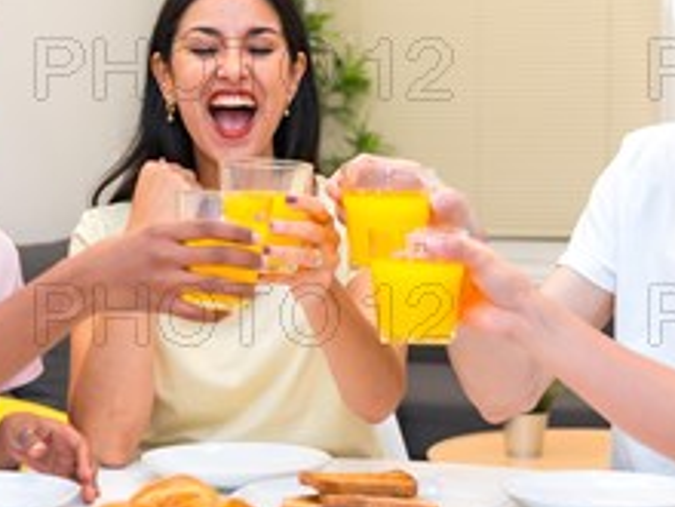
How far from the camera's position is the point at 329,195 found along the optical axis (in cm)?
189

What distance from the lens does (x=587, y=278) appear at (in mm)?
2300

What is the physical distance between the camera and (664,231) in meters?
2.22

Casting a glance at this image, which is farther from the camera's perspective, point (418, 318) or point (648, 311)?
point (648, 311)

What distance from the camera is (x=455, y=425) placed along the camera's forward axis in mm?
4649

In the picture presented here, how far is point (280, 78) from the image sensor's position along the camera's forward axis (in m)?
2.58

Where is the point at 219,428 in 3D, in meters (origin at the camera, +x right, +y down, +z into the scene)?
(-0.17, 0.25, 2.41)

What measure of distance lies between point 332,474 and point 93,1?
11.9 ft

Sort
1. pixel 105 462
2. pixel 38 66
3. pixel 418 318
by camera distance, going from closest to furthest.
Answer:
1. pixel 418 318
2. pixel 105 462
3. pixel 38 66

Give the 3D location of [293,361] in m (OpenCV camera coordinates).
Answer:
(-0.07, 0.16, 2.44)

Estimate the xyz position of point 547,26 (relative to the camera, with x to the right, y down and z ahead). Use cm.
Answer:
(74, -80, 576)

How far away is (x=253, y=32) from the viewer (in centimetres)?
257

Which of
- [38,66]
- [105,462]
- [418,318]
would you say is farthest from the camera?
[38,66]

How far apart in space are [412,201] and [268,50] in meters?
0.90

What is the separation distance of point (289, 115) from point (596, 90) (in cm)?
317

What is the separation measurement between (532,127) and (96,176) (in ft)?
5.17

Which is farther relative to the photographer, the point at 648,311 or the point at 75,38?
the point at 75,38

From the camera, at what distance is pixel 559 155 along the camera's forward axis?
5776mm

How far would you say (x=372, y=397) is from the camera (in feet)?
7.66

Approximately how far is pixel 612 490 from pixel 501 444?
2230 mm

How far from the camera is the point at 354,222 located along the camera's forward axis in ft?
5.82

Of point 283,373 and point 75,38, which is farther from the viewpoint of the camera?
point 75,38

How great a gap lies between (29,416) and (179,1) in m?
0.86
